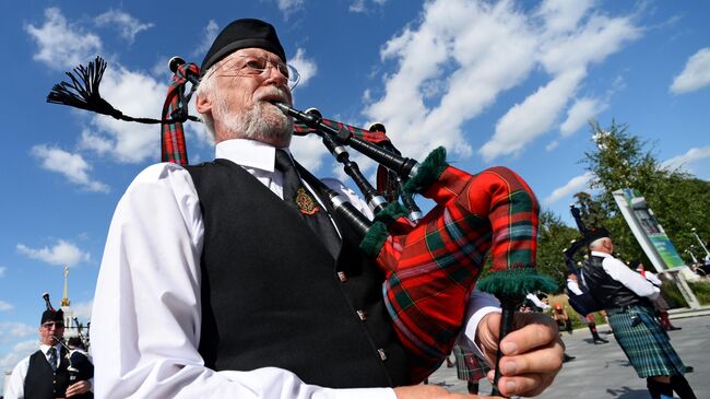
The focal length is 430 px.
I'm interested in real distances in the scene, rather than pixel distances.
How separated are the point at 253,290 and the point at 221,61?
50.5 inches

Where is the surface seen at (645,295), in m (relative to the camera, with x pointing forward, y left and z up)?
(4.98, -3.39, -1.12)

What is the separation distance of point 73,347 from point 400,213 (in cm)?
779

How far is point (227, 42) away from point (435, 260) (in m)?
1.53

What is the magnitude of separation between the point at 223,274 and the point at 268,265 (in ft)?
0.43

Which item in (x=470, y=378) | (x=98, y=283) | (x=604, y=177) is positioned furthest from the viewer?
(x=604, y=177)

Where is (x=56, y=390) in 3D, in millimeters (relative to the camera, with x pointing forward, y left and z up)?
(6160, 4319, -2763)

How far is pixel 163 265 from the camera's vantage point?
1137 millimetres

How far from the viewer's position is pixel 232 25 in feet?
7.07

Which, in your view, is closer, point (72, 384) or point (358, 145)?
point (358, 145)

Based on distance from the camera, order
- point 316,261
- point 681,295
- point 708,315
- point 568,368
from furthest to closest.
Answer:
point 681,295 → point 708,315 → point 568,368 → point 316,261

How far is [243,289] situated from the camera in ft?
4.01

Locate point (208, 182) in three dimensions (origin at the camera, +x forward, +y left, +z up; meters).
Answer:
(1.44, 0.50, 0.06)

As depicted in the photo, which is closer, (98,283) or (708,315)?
(98,283)

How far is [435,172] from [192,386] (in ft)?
2.67

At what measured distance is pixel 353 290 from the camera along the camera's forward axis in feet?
4.54

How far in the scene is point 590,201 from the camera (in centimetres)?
3338

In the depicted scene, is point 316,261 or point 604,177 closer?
point 316,261

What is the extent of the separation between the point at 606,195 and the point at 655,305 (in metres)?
17.3

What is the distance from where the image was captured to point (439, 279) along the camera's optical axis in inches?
49.1

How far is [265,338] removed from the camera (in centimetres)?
118

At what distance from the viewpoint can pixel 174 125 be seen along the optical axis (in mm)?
2369

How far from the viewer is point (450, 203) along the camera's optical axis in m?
1.17
